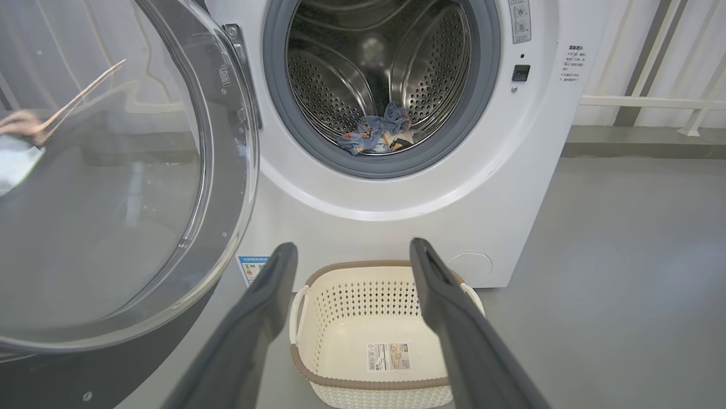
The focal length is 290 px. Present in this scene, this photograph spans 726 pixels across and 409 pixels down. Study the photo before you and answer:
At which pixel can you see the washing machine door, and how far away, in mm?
(223,168), 308 mm

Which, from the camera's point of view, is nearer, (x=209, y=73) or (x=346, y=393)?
(x=209, y=73)

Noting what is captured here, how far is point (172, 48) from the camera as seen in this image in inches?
9.68

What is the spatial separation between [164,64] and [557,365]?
2.328ft

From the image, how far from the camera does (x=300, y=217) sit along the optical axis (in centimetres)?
49.6

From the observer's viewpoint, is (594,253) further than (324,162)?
Yes

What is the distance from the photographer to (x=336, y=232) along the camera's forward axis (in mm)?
519

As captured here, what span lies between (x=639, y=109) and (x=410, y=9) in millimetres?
1403

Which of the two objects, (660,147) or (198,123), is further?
(660,147)

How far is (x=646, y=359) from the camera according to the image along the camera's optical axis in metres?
0.50

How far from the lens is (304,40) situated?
62.4cm

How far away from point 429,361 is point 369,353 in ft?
0.35

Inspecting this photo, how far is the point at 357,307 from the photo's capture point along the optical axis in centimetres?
57.3

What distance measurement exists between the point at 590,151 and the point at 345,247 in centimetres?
124.2

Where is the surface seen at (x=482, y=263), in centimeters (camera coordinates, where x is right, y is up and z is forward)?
(24.1, -11.8, 57.3)

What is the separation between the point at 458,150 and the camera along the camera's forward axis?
1.479 ft

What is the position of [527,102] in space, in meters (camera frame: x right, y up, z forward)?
(0.238, 0.147, 0.405)

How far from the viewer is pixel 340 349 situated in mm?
530
